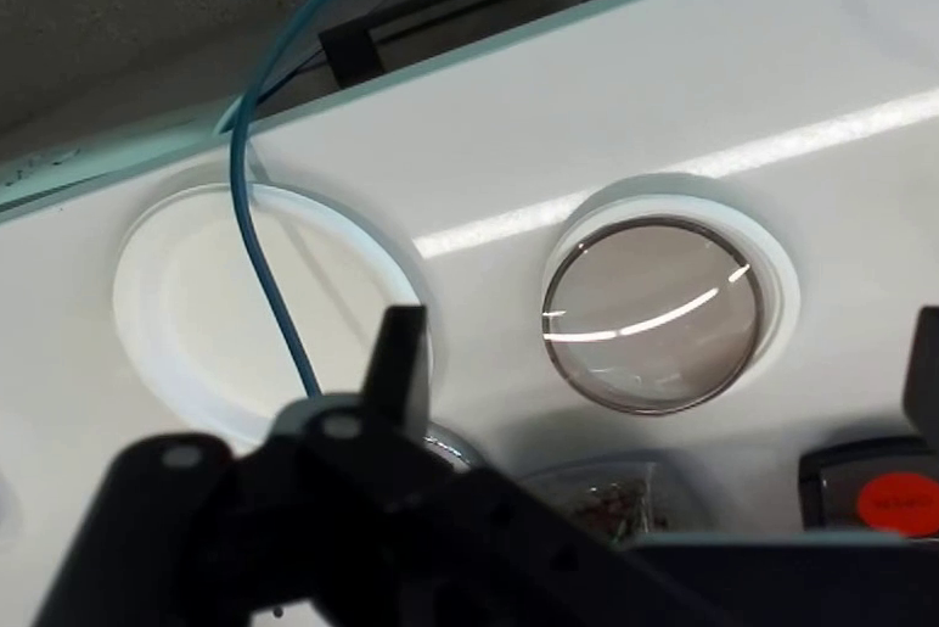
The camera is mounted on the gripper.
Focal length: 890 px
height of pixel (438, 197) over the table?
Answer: ~0.0 cm
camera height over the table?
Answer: ~47.7 cm
